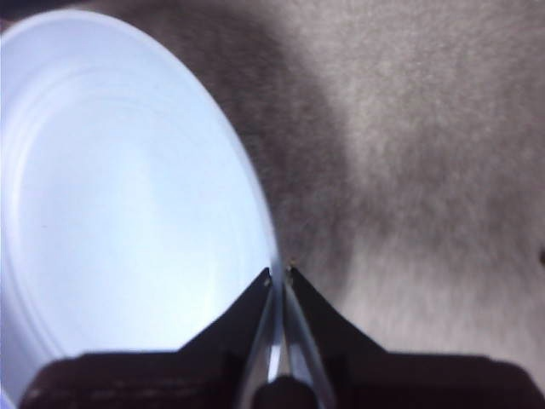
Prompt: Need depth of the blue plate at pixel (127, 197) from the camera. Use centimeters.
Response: 17.5 cm.

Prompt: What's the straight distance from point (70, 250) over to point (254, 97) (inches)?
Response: 4.6 in.

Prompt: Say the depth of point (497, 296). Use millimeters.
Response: 132 mm.

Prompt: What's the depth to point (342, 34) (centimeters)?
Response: 14.7 cm.

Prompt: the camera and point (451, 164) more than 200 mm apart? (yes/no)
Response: No.

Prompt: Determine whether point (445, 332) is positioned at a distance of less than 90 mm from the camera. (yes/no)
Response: No.

